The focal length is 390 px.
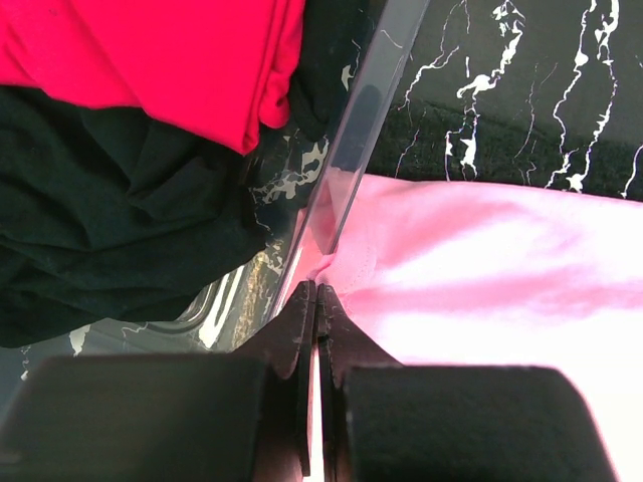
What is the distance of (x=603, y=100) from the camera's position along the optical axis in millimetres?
223

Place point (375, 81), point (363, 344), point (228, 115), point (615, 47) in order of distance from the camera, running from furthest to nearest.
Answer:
point (615, 47) > point (228, 115) > point (375, 81) > point (363, 344)

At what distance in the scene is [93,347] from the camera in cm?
26.1

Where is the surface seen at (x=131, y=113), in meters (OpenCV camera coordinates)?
(-0.104, -0.071, 0.211)

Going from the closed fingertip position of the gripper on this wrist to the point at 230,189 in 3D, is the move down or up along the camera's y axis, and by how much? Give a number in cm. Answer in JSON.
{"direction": "up", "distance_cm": 4.9}

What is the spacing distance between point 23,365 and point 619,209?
39.0cm

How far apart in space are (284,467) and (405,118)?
0.21 metres

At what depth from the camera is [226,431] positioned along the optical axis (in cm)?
3.0

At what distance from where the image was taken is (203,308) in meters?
0.25

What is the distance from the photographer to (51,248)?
20.9 centimetres

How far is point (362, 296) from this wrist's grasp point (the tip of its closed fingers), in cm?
8.6

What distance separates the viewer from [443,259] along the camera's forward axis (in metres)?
0.22

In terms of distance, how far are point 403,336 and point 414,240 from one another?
0.06m

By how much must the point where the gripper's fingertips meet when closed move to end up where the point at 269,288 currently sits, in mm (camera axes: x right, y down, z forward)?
(-32, 9, 99)

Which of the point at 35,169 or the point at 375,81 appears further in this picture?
the point at 35,169

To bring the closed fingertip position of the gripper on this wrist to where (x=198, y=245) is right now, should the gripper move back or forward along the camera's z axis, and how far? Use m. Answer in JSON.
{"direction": "forward", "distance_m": 0.055}

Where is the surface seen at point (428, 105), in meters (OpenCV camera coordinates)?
(0.062, -0.082, 0.230)

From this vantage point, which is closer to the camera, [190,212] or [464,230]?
[190,212]

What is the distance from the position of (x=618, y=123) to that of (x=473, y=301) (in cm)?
13.3

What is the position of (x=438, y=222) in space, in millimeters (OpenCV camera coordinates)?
(66, -13, 223)

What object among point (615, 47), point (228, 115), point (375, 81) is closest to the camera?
point (375, 81)

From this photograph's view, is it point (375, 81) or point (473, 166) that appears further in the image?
point (473, 166)

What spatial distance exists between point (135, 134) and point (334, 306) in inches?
6.35

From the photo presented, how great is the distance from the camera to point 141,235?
0.20 metres

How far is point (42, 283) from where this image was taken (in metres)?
0.22

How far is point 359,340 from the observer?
9.1cm

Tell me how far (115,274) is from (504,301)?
21.7cm
